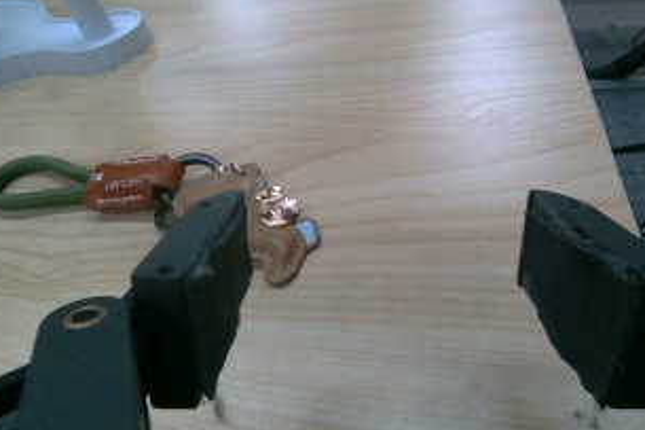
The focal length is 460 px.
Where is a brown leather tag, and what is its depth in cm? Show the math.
Location: (125, 181)
Edge pixels: (86, 191), (180, 179)
Span in the image = √((180 − 86)² + (191 − 179)²) = 95 px
True span ≈ 4.0 cm
Depth = focal length × true span ÷ span in the image = 460 × 4.0 ÷ 95 = 19.4 cm
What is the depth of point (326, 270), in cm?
15.3
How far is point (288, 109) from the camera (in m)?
0.223
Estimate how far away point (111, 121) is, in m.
0.240
